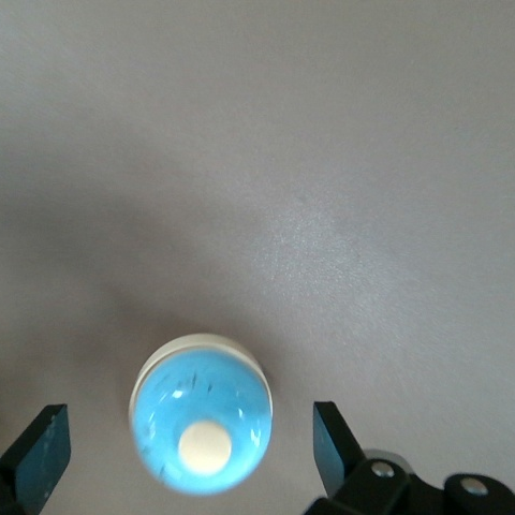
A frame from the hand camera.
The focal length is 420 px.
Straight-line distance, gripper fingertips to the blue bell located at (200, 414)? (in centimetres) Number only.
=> 0.7
